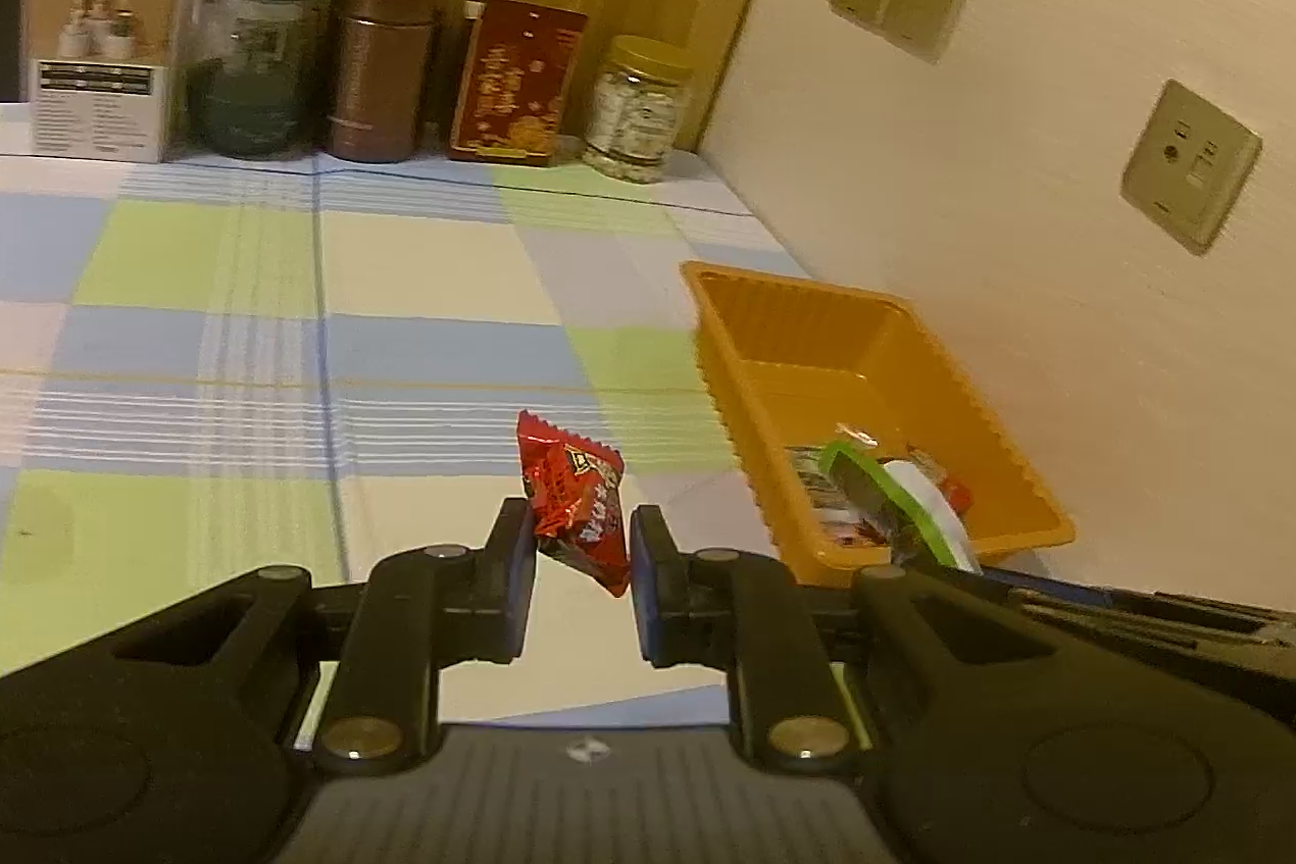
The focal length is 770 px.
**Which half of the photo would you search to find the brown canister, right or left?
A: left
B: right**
A

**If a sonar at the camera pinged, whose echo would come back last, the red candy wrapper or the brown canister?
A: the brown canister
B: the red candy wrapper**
A

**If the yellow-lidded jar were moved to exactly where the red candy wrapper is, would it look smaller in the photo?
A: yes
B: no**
B

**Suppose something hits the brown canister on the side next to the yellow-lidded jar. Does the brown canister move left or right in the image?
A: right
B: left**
B

